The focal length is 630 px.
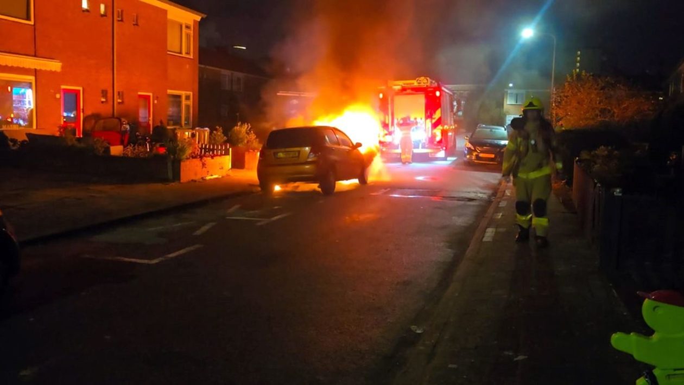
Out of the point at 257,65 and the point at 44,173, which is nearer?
the point at 44,173

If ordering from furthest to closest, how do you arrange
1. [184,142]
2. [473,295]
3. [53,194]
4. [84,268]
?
[184,142], [53,194], [84,268], [473,295]

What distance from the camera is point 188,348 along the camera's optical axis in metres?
4.34

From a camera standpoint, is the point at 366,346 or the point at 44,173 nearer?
the point at 366,346

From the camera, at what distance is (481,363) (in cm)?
397

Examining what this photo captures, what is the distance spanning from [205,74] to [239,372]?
3258cm

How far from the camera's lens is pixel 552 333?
442 centimetres

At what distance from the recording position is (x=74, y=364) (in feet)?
13.3

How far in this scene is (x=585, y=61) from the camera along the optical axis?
2461 inches

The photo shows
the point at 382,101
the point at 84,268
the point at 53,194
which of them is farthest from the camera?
the point at 382,101

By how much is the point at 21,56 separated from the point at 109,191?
20.8 feet

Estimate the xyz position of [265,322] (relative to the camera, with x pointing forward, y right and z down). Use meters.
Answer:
(4.95, -0.60, 1.02)

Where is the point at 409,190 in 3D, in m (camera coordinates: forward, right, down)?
(13.63, 1.45, -0.05)

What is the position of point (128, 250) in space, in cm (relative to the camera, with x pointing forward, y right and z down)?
(753, -253, 69)

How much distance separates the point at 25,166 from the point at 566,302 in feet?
43.4

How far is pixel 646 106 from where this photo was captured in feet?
78.5

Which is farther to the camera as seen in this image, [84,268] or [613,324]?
[84,268]

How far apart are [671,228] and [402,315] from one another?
2719mm

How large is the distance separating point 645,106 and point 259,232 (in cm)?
1999

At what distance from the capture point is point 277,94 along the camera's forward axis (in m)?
29.2

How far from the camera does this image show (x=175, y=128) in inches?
871

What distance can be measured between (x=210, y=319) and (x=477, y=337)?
2.06 m

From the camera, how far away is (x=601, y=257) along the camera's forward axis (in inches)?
242
